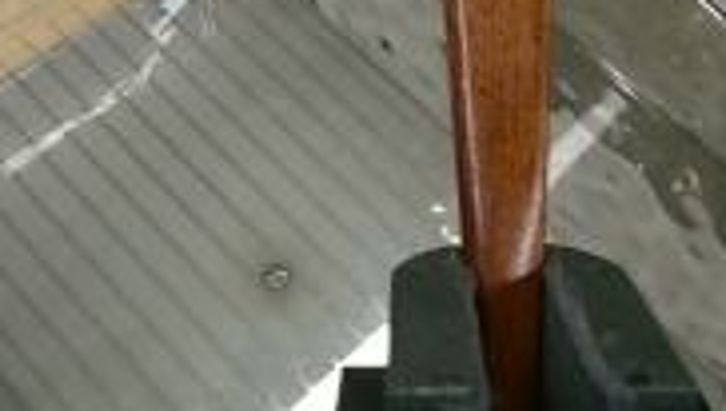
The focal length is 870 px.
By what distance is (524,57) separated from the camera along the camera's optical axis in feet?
0.287

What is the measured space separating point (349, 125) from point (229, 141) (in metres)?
0.038

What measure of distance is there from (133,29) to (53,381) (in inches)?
4.67

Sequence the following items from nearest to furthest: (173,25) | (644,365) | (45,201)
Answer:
1. (644,365)
2. (45,201)
3. (173,25)

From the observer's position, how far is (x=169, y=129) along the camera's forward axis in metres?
0.276

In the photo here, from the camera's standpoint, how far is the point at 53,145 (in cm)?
27.2

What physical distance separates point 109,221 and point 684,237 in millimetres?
172

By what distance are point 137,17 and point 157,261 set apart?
3.49 inches

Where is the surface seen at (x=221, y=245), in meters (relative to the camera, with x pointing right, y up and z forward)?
(-0.041, -0.012, 0.259)

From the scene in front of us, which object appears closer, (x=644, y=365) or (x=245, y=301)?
(x=644, y=365)

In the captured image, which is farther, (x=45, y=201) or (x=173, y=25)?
(x=173, y=25)

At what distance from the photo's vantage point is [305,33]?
0.295 metres

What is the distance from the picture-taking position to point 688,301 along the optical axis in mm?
251

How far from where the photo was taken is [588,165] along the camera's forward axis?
0.273 metres

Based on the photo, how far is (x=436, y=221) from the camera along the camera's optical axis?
26.5 centimetres

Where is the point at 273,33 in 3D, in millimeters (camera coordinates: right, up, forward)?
(-29, 56, 295)

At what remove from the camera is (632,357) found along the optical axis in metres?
0.076

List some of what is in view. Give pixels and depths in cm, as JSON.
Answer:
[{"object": "handle", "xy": [496, 21], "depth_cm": 8.7}]
